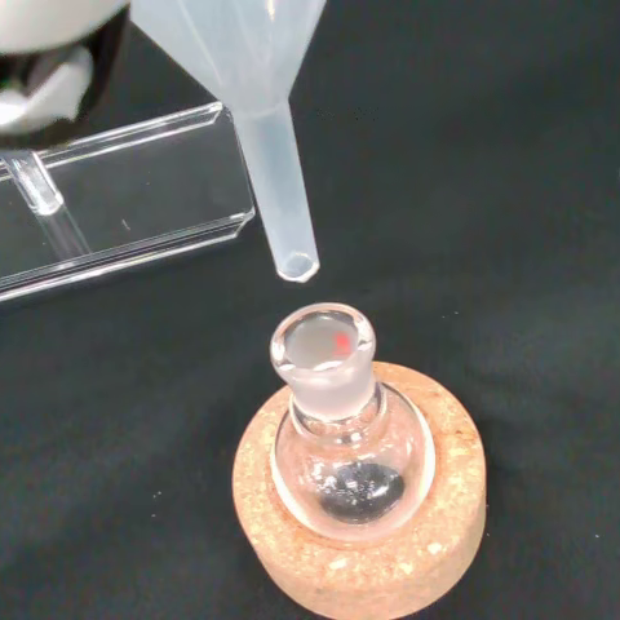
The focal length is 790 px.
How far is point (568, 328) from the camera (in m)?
0.297
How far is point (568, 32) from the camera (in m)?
0.416
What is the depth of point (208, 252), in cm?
36.0
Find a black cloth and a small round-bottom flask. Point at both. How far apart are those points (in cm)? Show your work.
Black cloth: pixel (61, 426), depth ≈ 31.1 cm
Small round-bottom flask: pixel (351, 459), depth ≈ 22.1 cm
Offset across the image ≈ 10.8 cm
Depth offset = 31.1 − 22.1 = 9.0 cm
Total distance = √(offset across the image² + depth offset²) = √(10.8² + 9.0²) = 14.1 cm
